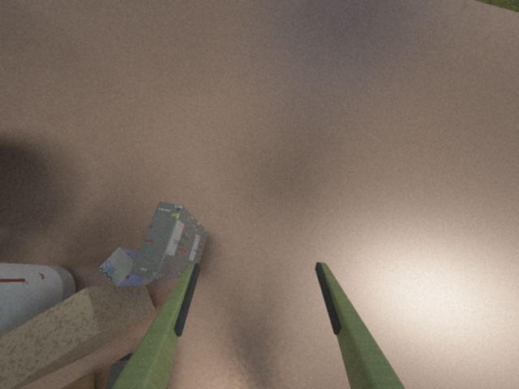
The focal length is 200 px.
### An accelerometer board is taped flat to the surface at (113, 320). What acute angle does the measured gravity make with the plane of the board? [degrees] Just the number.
1

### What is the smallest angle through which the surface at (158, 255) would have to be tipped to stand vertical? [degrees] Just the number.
88

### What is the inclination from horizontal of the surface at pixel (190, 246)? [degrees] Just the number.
90

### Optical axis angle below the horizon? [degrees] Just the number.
67

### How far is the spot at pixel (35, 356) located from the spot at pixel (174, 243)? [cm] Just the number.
10

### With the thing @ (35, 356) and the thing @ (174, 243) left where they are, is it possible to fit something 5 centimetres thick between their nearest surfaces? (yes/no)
no

